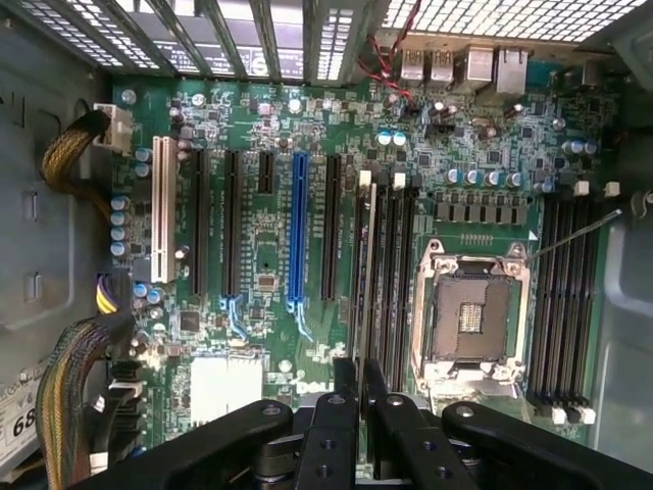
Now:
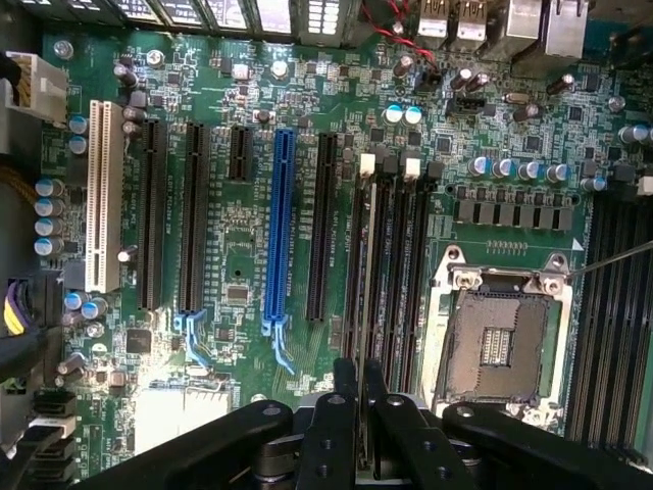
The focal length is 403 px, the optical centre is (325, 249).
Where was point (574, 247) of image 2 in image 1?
[530, 237]
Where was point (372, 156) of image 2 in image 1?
[369, 172]
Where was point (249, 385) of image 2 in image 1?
[277, 353]
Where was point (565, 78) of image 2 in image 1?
[516, 107]
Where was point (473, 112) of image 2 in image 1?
[446, 135]
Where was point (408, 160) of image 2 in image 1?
[396, 174]
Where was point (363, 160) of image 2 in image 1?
[362, 175]
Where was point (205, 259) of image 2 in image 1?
[240, 255]
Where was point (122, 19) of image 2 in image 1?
[173, 72]
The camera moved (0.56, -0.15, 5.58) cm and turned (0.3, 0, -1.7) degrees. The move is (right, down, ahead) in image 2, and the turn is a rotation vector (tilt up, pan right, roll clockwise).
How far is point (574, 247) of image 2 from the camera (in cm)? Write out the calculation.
Match in image 1: (530, 237)
Lens distortion: small
With the camera's turn undone = (530, 237) rotated by (-0.3, 0, 1.7) degrees = (530, 245)
Disparity in x = 530 - 574 = -44 px
Pixels from centre = 530 - 325 = 205 px
Depth = (focal length * move right - pixels from centre * move ahead) / disparity = (403 * 0.56 - 205 * 5.58) / (-44) = (225.68 - 1143.9) / (-44) = -918.22 / (-44) = 20.9 cm
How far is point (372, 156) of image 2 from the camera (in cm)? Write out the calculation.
Match in image 1: (369, 172)
Lens distortion: small
With the camera's turn undone = (369, 172) rotated by (-0.3, 0, 1.7) degrees = (371, 176)
Disparity in y = 176 - 156 = 20 px
Pixels from centre = 176 - 249 = -73 px
Depth = (focal length * move down - pixels from centre * move ahead) / disparity = (403 * (-0.15) - (-73) * 5.58) / 20 = (-60.45 - (-407.34)) / 20 = 346.89 / 20 = 17.3 cm
